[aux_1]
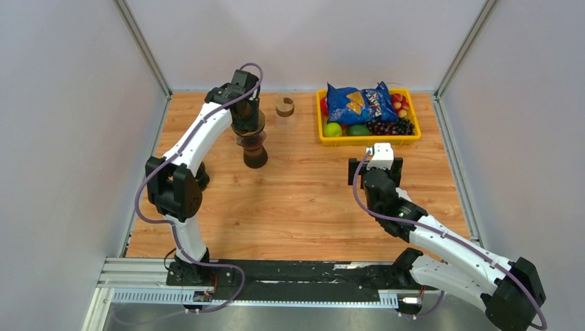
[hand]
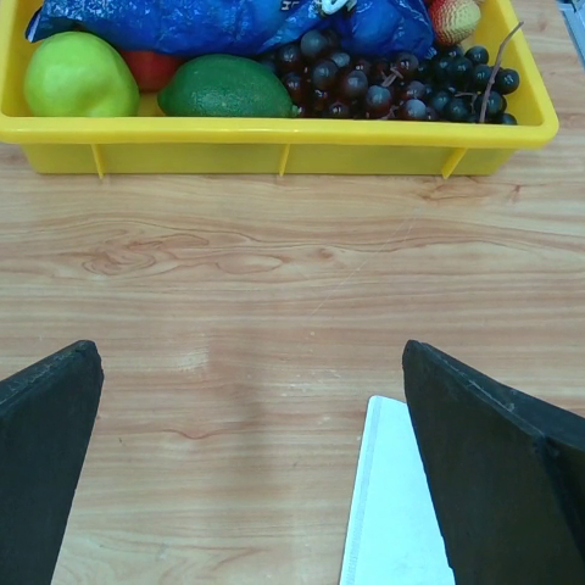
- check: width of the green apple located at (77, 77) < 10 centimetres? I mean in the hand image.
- Yes.
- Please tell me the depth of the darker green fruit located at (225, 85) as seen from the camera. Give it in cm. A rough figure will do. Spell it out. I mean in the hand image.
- Thirty-three centimetres.
